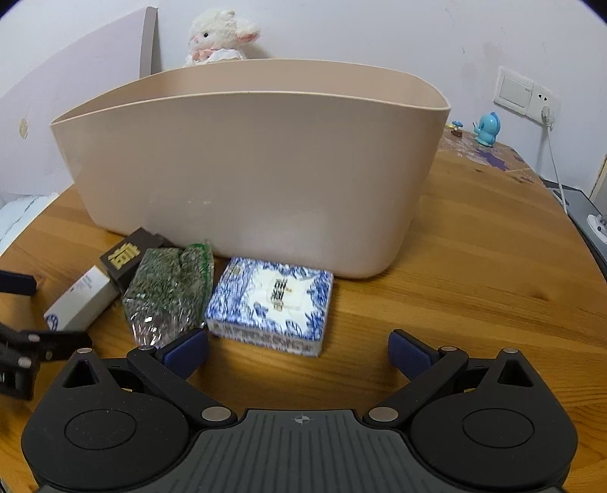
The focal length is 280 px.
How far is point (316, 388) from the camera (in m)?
0.14
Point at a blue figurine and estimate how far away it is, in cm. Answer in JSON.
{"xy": [488, 129], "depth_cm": 41.0}
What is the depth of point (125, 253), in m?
0.16
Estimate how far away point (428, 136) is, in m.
0.11
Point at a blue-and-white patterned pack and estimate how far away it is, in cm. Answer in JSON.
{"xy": [272, 305], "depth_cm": 14.5}
